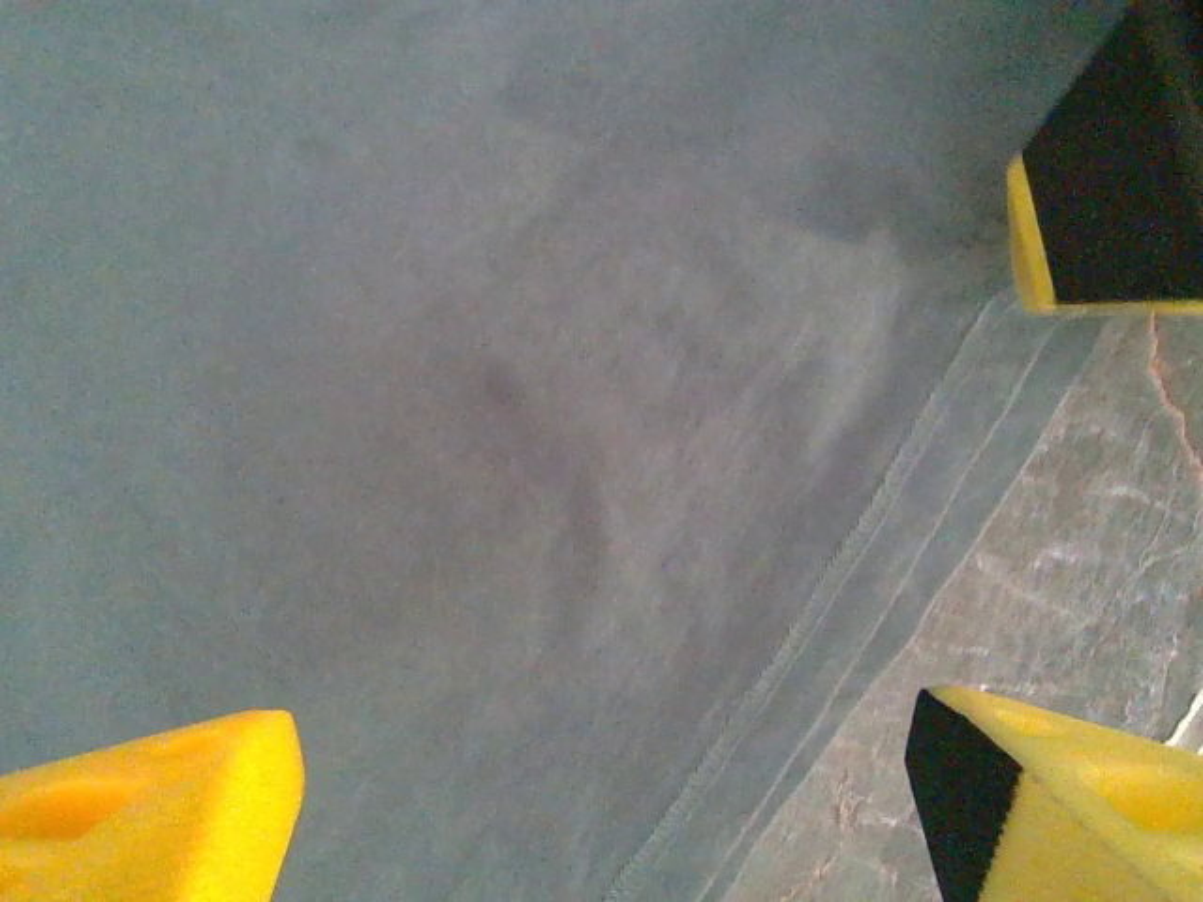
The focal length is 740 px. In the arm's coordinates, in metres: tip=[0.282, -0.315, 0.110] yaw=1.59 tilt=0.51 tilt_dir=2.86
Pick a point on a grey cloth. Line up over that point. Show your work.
Grey cloth: pixel (523, 393)
Spot straight below the gripper: (544, 605)
Error right in the image ≈ -0.004 m
Error up in the image ≈ 0.053 m
Image right, in the arm's axes = (cos(yaw), sin(yaw)) = (cos(1.59), sin(1.59)) = (-0.019, 1.000)
Image up, in the arm's axes = (-sin(yaw), cos(yaw)) = (-1.000, -0.019)
Move = error right × image right + error up × image up = -0.004 × (-0.019, 1.000) + 0.053 × (-1.000, -0.019) = (-0.053, -0.005) m
Target = tip + move = (0.282, -0.315) + (-0.053, -0.005) = (0.229, -0.320) m
Length of the move = √((-0.053)² + (-0.005)²) = 0.053 m
Lined up before the move (within 0.02 m)? 0.053 ≥ 0.02, so no
